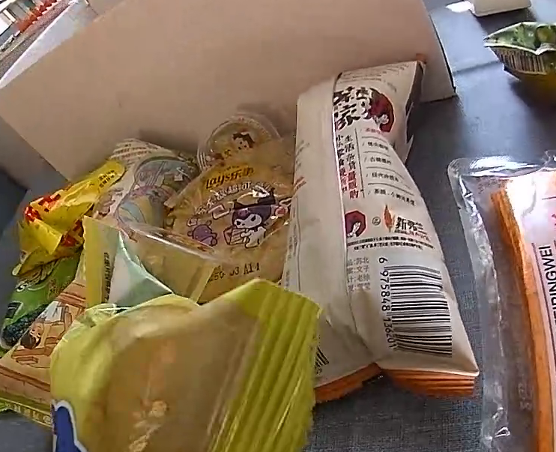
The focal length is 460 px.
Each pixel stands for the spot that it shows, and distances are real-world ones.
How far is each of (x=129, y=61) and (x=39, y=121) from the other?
0.093 meters

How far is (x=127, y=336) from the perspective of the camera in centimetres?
6.7

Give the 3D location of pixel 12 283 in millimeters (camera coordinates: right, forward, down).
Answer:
(-215, 330, 43)

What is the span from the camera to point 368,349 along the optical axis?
0.142 meters

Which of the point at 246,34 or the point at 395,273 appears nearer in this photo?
the point at 395,273

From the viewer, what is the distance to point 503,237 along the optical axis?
0.550 ft

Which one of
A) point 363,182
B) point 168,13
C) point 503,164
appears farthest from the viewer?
point 168,13

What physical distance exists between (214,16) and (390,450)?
212 millimetres

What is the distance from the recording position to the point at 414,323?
13.3 centimetres

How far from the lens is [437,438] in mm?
134

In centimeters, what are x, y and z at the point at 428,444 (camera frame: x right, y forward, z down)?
(5.4, 13.4, 6.7)

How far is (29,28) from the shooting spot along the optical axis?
67.0 cm

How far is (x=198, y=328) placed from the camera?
68mm

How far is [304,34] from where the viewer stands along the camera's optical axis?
22.8 cm

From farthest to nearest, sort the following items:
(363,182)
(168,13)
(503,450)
(168,13) → (363,182) → (503,450)

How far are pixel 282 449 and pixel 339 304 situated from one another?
7.4cm

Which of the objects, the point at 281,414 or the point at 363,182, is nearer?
the point at 281,414

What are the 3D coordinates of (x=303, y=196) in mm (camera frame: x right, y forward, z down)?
(10, 169, -11)

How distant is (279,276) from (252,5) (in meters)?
0.136

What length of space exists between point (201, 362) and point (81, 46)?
23.7 cm

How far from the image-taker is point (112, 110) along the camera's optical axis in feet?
0.911

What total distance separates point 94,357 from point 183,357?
1.5 centimetres

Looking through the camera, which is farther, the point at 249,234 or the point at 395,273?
the point at 249,234
